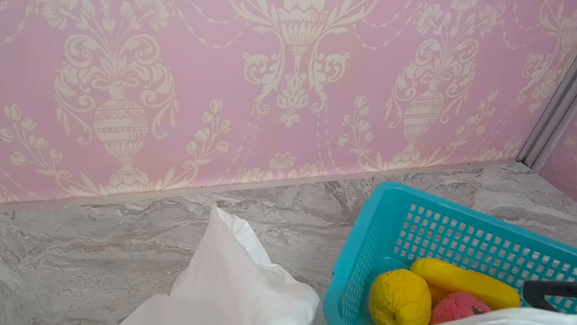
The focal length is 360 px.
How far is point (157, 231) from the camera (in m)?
0.56
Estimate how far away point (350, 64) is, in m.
0.62
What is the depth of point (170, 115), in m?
0.59
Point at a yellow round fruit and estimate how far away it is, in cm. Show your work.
Pixel: (400, 296)
Opposite edges: (369, 308), (430, 294)
Size in pixels = √((430 − 369)² + (308 − 294)²) = 63 px
Actual size ≈ 7.6 cm
Depth = focal length × actual size / size in pixels = 360 × 7.6 / 63 = 43.4 cm
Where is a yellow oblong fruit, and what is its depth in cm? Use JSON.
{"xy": [446, 278], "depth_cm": 47.2}
